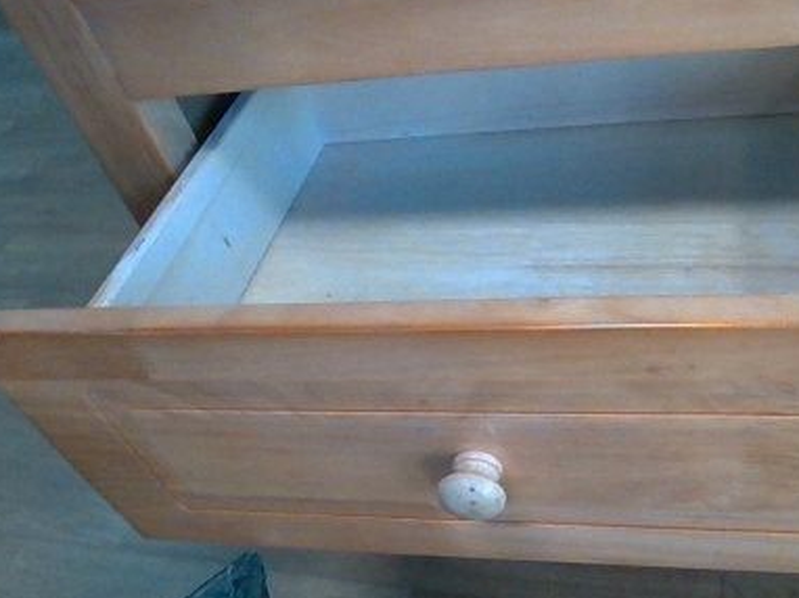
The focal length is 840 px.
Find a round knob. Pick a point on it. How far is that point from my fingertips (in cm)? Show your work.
Where the fingertips would meet: at (591, 576), depth ≈ 10.0 cm
Round knob: at (471, 492), depth ≈ 29.1 cm
Forward = object depth − fingertip depth = 29.1 − 10.0 = 19.1 cm
Right of the fingertips ≈ -2.7 cm
Down from the fingertips ≈ 1.3 cm
Total distance = √(forward² + right² + down²) = √(19.1² + (-2.7)² + 1.3²) = 19.3 cm
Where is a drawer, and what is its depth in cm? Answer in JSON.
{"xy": [505, 251], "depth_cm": 44.9}
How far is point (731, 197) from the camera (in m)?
0.443
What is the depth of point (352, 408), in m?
0.294
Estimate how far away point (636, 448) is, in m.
0.284
